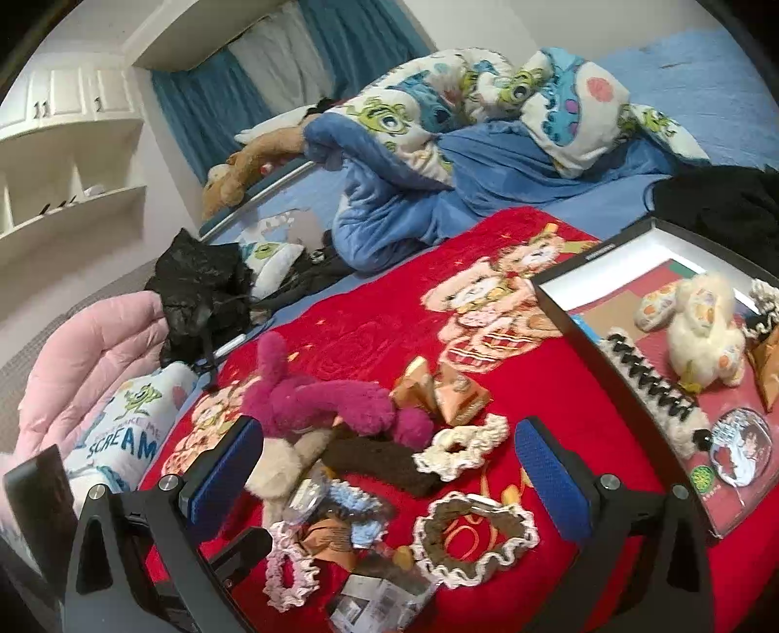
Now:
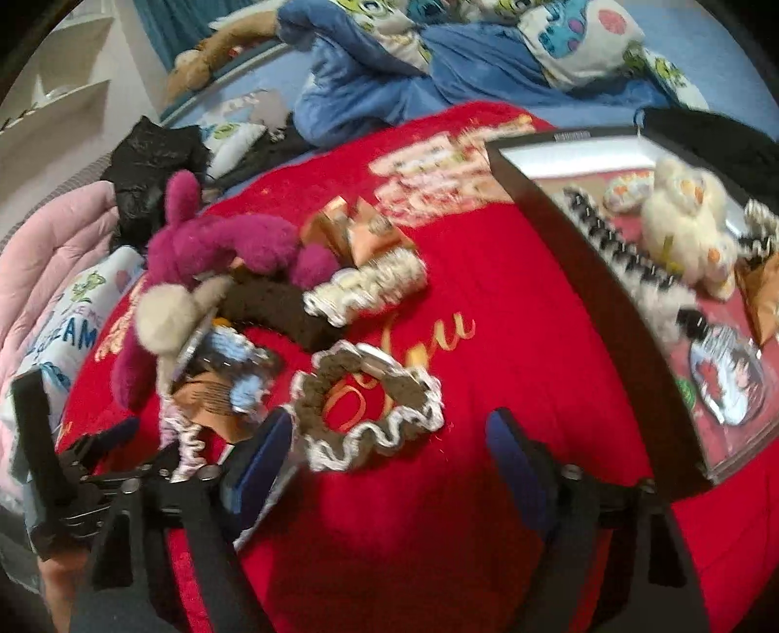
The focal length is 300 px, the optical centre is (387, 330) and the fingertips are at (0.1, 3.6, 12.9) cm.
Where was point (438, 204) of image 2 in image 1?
[499, 346]
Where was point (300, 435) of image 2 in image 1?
[434, 566]
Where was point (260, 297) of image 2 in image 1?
[371, 456]
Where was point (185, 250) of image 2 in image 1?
[285, 408]
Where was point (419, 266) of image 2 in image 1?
[505, 425]
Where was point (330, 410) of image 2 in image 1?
[449, 543]
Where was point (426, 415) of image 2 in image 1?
[527, 538]
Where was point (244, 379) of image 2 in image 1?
[365, 524]
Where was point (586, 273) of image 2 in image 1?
[629, 407]
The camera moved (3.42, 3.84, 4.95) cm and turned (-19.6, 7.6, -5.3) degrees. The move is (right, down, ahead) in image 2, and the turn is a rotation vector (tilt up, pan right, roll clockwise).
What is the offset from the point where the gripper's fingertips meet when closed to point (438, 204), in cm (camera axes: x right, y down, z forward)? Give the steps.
Same point in image 1: (499, 346)
Lens distortion: too large to triangulate
Depth by eye: about 25.9 cm
Right of the camera: about 4.7 cm
Down from the camera: about -11.7 cm
Offset = (right, down, depth) - fingertips = (4.7, -11.7, 25.9) - (0.1, 3.6, 12.9) = (4.6, -15.3, 13.0) cm
Is that point where the fingertips would close? no
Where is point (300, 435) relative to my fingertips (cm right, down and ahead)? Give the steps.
Same point in image 1: (434, 566)
Lens distortion: too large to triangulate
Depth by eye: about 13.0 cm
Right of the camera: about -4.1 cm
Down from the camera: about 4.9 cm
Offset = (right, down, depth) - fingertips = (-4.1, 4.9, 13.0) - (0.1, 3.6, 12.9) = (-4.2, 1.3, 0.1) cm
Is that point where the fingertips would close? maybe
